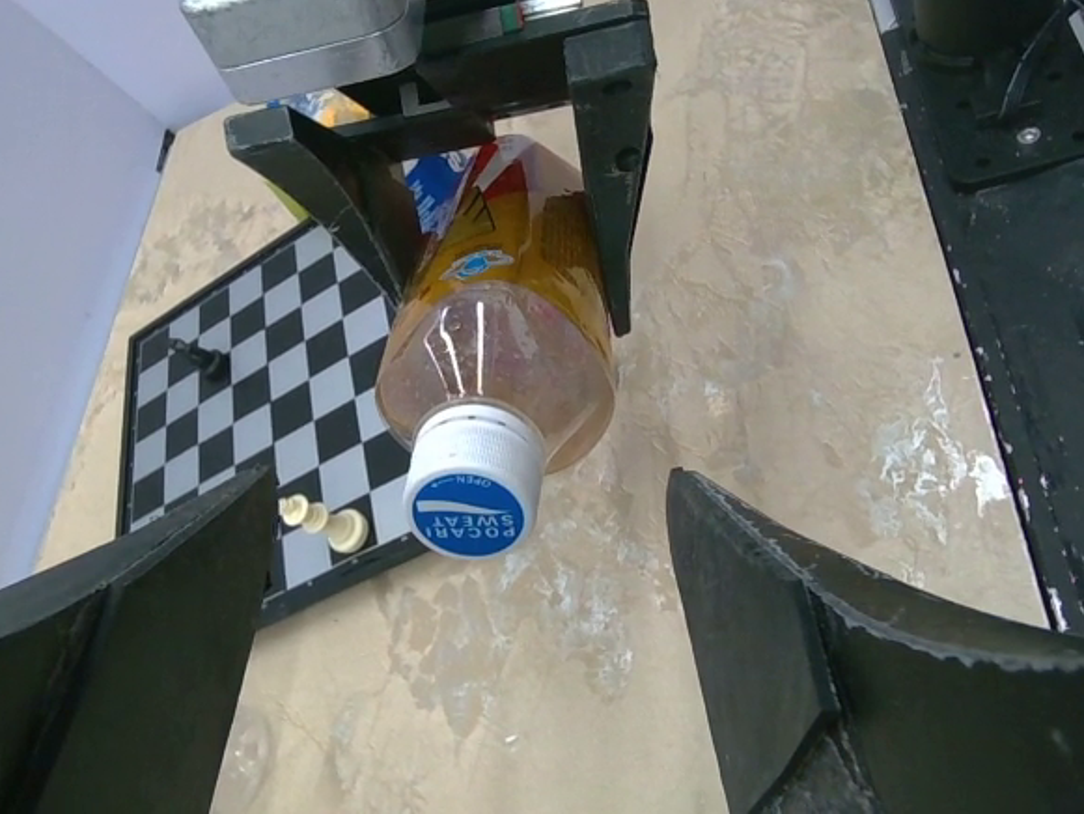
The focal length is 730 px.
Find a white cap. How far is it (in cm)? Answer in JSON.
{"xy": [480, 458], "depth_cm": 15.3}
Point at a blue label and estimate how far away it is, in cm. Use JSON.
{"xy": [467, 516], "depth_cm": 15.7}
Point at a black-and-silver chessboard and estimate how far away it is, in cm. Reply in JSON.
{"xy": [297, 318], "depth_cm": 54.8}
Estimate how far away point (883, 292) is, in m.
0.37
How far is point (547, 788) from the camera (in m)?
0.34
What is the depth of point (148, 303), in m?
0.71
